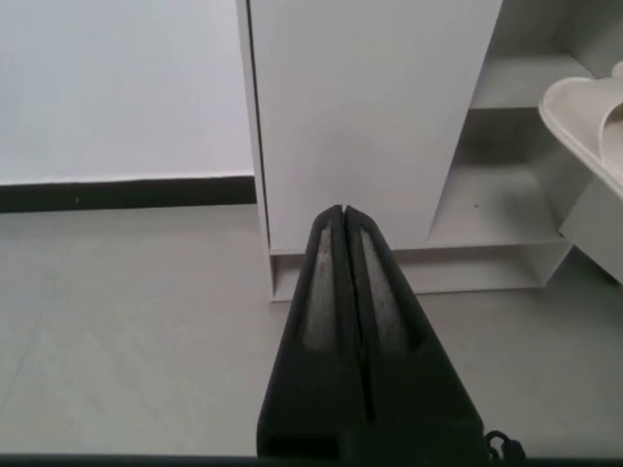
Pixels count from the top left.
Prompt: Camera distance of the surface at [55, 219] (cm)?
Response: ~69.4 centimeters

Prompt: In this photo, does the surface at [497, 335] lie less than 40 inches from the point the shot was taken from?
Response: Yes

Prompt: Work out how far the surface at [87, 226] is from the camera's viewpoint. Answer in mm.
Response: ~692 millimeters

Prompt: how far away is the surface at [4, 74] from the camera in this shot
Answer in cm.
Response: ~55.3 centimeters

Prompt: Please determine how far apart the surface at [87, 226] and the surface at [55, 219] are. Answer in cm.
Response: ~5.7 centimeters

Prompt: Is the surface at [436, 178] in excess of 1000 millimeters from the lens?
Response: No

